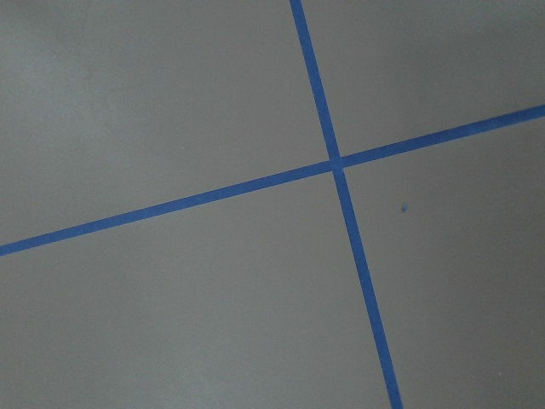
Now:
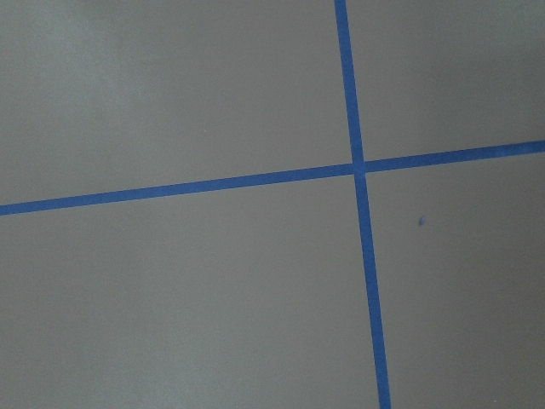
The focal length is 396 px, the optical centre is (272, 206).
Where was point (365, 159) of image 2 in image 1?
[341, 155]
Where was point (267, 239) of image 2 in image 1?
[257, 245]
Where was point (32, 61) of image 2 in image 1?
[7, 103]
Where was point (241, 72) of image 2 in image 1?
[210, 87]
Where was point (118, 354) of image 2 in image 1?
[128, 376]
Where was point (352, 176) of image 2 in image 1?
[330, 173]
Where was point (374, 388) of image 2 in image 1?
[380, 376]
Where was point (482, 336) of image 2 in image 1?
[478, 312]
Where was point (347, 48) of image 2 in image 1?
[309, 49]
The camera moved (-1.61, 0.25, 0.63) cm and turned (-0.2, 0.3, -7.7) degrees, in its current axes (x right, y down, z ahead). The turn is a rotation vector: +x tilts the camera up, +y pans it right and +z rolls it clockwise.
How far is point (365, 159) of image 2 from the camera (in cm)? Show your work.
In image 1: (341, 155)
Lens distortion: small
With the camera's turn undone = (341, 155) rotated by (0.2, -0.3, 7.7) degrees = (345, 163)
Parallax in x = 345 − 365 = -20 px
Pixels from centre = 345 − 272 = 73 px
Depth = (focal length × move right − pixels from centre × move ahead) ÷ parallax = (396 × (-1.61) − 73 × 0.63) ÷ (-20) = (-637.56 − 45.99) ÷ (-20) = -683.55 ÷ (-20) = 34.2 cm
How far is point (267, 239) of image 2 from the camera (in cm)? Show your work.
In image 1: (257, 245)
Lens distortion: small
With the camera's turn undone = (257, 245) rotated by (0.2, -0.3, 7.7) degrees = (250, 241)
Parallax in x = 250 − 267 = -17 px
Pixels from centre = 250 − 272 = -22 px
Depth = (focal length × move right − pixels from centre × move ahead) ÷ parallax = (396 × (-1.61) − (-22) × 0.63) ÷ (-17) = (-637.56 − (-13.86)) ÷ (-17) = -623.7 ÷ (-17) = 36.7 cm
